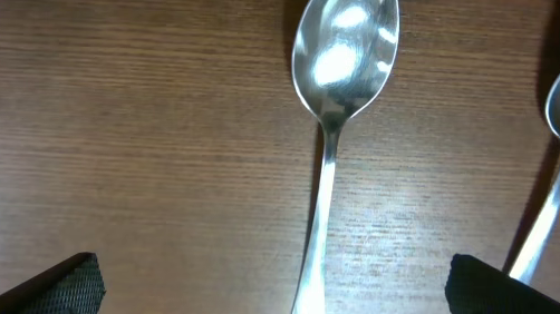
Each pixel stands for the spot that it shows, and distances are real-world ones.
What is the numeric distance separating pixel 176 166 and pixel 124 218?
1.52 inches

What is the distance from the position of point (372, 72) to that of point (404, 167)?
0.056 m

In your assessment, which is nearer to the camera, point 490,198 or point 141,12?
point 141,12

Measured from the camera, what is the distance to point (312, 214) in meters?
0.180

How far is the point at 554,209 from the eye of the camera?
18.7cm

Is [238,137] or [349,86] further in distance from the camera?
[238,137]

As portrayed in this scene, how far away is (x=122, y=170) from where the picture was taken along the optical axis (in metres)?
0.165

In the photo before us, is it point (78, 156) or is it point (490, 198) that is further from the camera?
point (490, 198)

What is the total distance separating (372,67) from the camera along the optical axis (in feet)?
0.451

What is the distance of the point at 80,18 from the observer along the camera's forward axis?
139 mm

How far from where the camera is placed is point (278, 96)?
157mm

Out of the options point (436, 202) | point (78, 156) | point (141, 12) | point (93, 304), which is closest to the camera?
point (93, 304)

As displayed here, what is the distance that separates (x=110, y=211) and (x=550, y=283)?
0.237m

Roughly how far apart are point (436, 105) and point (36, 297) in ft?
0.520

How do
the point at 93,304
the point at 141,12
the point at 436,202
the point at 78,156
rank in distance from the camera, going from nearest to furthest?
1. the point at 93,304
2. the point at 141,12
3. the point at 78,156
4. the point at 436,202

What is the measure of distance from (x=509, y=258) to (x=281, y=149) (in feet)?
0.454

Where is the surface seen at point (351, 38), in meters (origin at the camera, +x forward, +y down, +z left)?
(0.129, -0.043, -0.026)

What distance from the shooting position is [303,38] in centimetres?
13.3

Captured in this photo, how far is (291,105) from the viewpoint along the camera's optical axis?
0.159 m

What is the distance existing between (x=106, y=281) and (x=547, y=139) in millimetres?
228

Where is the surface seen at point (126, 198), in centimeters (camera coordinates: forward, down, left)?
(17.0, 2.0, 7.3)

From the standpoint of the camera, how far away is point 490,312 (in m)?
0.079

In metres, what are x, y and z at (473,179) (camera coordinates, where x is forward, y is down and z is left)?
(0.178, 0.011, -0.094)
